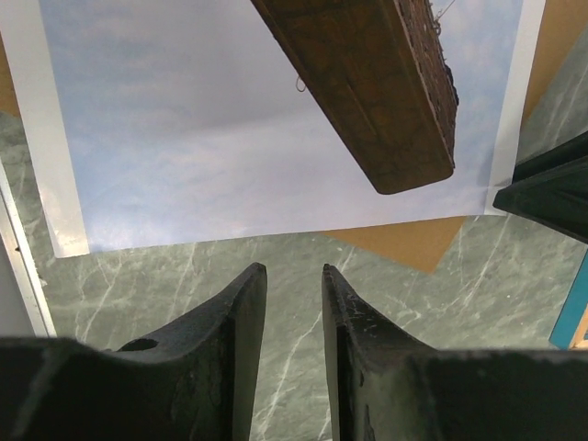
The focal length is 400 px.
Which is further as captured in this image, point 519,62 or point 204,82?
point 519,62

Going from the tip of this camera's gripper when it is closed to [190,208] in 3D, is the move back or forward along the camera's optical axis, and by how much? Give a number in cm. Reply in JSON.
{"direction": "forward", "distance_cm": 9.1}

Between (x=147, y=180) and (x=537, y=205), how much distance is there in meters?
0.243

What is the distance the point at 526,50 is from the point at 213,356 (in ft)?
0.942

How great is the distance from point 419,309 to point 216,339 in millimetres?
279

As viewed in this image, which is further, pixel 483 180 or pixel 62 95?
pixel 483 180

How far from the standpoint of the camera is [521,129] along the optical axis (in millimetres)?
285

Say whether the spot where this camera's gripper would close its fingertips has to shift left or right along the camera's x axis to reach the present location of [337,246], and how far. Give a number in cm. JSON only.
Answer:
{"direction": "right", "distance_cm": 3.1}

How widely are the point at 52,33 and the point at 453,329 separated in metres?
0.353

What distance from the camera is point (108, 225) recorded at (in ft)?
0.759

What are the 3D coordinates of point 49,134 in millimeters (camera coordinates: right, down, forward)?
(-125, -44, 206)

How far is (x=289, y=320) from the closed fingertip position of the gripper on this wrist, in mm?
154

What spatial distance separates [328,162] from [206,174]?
76mm

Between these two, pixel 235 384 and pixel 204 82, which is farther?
pixel 204 82

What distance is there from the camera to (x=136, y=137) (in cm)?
21.7

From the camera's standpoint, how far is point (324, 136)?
24.5cm

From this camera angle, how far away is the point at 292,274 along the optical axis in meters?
0.279

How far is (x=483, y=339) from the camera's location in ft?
1.197

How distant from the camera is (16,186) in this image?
0.211 metres

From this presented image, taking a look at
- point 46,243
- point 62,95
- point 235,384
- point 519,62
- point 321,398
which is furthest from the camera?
point 321,398

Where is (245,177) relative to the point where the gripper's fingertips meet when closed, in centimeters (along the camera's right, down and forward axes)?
(-2.9, -4.4, 9.3)

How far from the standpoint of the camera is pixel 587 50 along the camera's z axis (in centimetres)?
27.4

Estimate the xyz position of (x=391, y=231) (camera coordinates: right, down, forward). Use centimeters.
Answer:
(7.1, 0.8, 28.4)

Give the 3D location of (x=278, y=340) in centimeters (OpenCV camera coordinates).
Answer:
(-1.1, 9.0, 29.8)

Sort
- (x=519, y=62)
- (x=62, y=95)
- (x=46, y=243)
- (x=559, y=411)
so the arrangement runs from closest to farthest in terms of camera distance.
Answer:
1. (x=559, y=411)
2. (x=62, y=95)
3. (x=46, y=243)
4. (x=519, y=62)

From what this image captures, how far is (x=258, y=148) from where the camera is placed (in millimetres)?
237

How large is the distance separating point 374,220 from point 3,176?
0.219 metres
